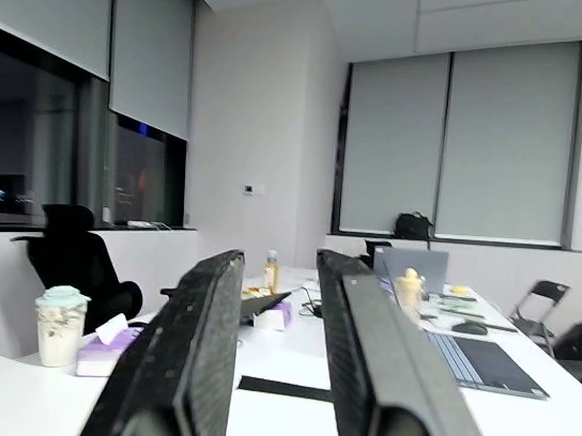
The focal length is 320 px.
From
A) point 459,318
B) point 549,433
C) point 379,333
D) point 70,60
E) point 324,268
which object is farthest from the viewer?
point 70,60

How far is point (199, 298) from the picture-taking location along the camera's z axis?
7.0 cm

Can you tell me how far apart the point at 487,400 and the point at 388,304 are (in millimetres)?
727

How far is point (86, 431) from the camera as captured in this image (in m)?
0.047

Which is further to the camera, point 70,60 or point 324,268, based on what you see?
point 70,60

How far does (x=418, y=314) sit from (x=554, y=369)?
38.8cm

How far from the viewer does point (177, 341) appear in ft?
0.197

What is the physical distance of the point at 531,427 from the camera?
523 millimetres

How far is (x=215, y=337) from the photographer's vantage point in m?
0.067

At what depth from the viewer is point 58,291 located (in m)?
0.674

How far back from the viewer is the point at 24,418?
0.470 meters

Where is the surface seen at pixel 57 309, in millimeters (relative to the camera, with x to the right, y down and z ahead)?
(-460, 181, 627)

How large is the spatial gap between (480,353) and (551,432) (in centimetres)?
30.7

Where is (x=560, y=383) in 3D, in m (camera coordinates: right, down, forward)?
(0.586, 0.359, 0.686)

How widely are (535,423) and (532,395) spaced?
0.103 meters

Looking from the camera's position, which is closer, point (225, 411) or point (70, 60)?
point (225, 411)

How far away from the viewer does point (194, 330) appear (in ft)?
0.204

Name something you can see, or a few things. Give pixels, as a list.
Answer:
- dark window (20, 137)
